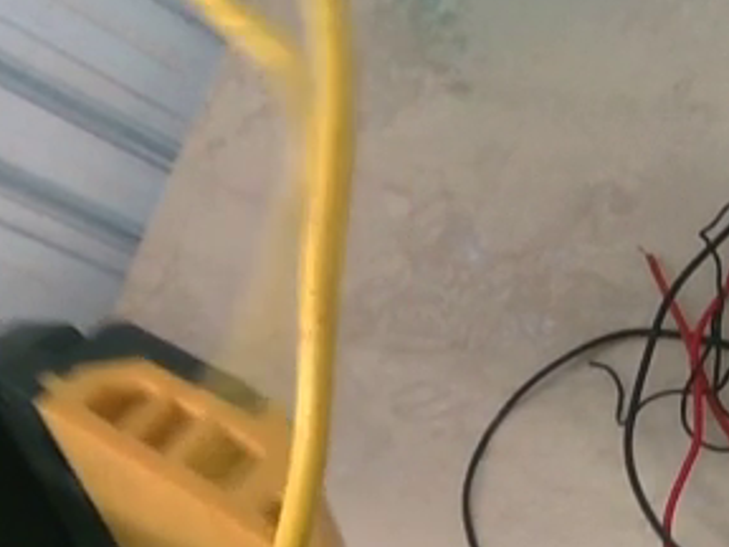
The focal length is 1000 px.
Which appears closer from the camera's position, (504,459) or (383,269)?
(504,459)

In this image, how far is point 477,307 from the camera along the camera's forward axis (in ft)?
1.601

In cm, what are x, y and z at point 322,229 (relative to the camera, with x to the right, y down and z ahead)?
(-0.3, -0.3, 7.3)

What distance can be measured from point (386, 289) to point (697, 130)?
0.584 ft

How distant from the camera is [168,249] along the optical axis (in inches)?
28.49

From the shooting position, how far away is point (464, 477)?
17.94 inches

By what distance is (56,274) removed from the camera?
2.573 ft

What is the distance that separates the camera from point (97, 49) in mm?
774

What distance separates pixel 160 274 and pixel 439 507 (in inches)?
13.25

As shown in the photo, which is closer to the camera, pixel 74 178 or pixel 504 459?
pixel 504 459

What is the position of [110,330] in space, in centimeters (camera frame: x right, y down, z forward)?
(-4.8, 1.1, 18.3)

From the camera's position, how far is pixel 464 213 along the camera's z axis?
1.703 ft

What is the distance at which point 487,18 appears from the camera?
0.562 m

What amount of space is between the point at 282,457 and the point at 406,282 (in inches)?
14.85

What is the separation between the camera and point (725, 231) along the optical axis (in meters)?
0.401

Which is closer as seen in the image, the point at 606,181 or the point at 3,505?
the point at 3,505

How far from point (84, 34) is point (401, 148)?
0.325 metres
